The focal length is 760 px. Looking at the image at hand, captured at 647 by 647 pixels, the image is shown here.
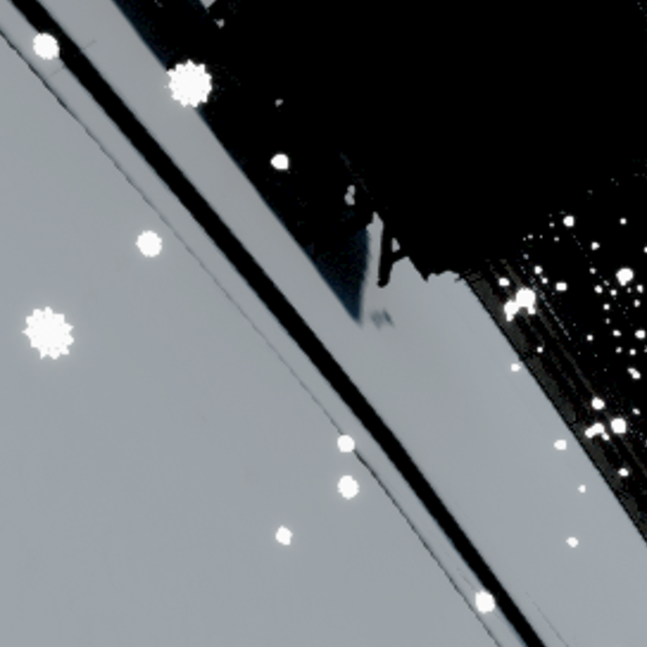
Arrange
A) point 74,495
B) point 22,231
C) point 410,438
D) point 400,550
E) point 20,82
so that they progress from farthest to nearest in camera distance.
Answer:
1. point 410,438
2. point 400,550
3. point 20,82
4. point 22,231
5. point 74,495

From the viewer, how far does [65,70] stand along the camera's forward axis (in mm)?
5776

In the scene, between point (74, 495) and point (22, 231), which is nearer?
point (74, 495)

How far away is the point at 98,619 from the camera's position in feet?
11.7

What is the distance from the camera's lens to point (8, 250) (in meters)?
4.23

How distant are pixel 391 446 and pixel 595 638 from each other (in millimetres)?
4223

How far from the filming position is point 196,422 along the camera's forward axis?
507 centimetres

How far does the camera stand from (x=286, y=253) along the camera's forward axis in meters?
7.40

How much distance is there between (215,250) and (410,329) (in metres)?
3.95

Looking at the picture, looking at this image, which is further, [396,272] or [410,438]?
[396,272]

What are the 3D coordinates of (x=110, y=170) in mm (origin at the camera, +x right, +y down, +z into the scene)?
(-1692, -1212, 5747)

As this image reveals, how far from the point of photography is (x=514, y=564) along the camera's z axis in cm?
845

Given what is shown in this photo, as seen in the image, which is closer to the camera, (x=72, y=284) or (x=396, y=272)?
(x=72, y=284)

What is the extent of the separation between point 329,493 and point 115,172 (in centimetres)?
308

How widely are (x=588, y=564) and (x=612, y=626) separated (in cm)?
90

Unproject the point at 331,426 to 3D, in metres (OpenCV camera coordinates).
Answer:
(0.02, 0.91, 6.96)

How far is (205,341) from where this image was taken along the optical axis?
5.73 meters

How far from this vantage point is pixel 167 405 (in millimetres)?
4881

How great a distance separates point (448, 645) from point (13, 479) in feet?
15.0

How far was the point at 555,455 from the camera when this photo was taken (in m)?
13.4

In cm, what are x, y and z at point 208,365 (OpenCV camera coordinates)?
(-89, 30, 560)

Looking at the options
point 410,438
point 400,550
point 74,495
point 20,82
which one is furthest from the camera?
point 410,438

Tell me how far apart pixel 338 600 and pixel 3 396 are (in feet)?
9.84
